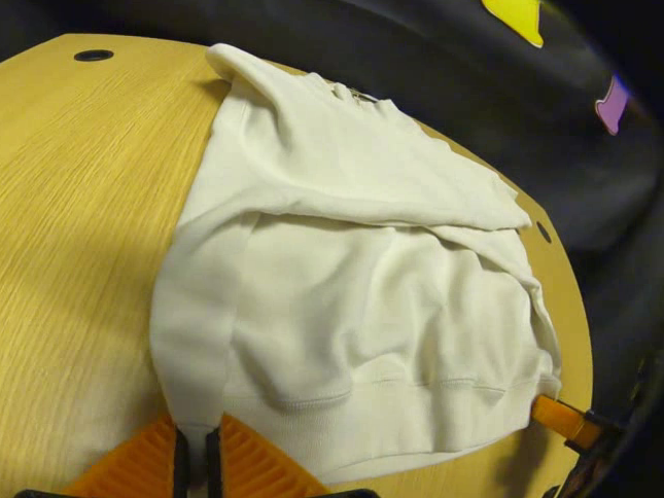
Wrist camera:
The camera is separated from the sweatshirt near (351, 286) by 18.4 centimeters.
From the lens, the surface at (159, 346) is about 12.0 centimeters away.
A string stretched from the surface at (288, 334) to the sweatshirt near (351, 286) would measure 4.9 centimeters.
The distance from the camera to the surface at (246, 277) comes out to 16.3 centimeters.
